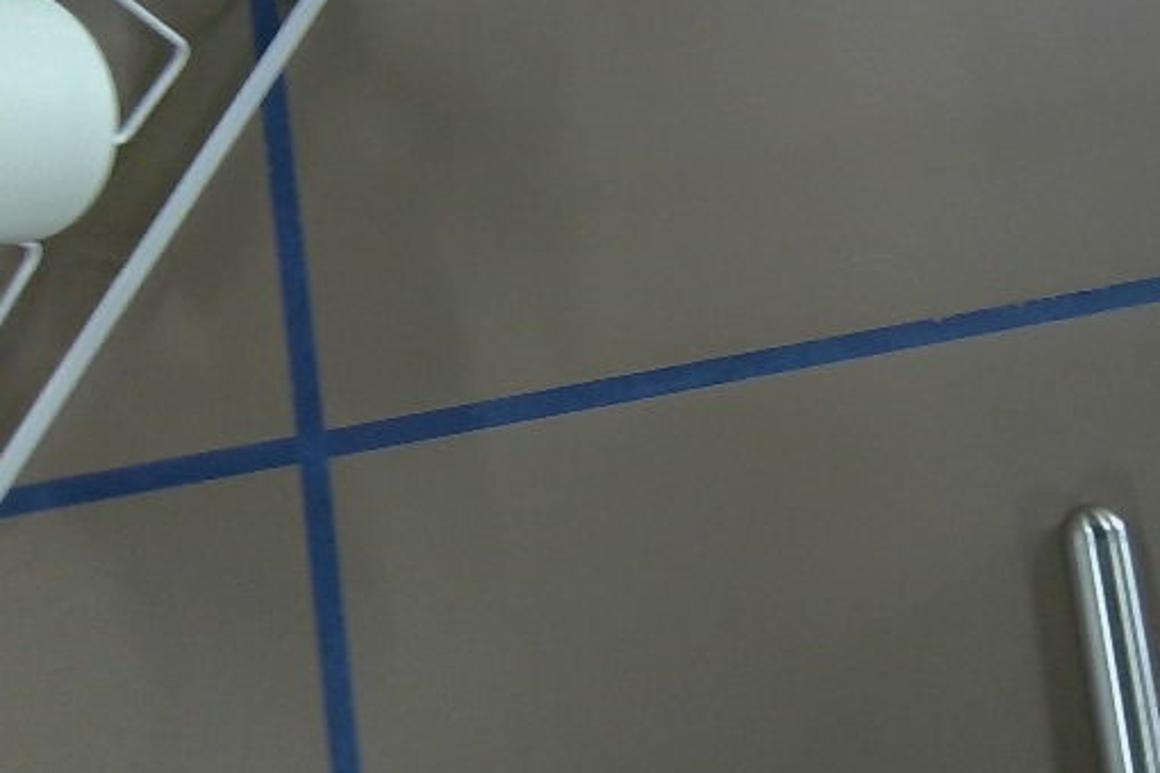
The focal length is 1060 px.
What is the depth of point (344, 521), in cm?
37.4
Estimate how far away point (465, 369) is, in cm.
38.7
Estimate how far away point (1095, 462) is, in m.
0.405
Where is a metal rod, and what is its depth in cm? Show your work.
Location: (1099, 546)
Endpoints: (1086, 651), (1146, 640)
Span in pixels = sqrt((1146 - 1086)^2 + (651 - 640)^2) = 61 px
Physical span: about 2.2 cm
Distance from the camera = focal length * physical span / span in pixels = 1060 * 2.2 / 61 = 38.2 cm
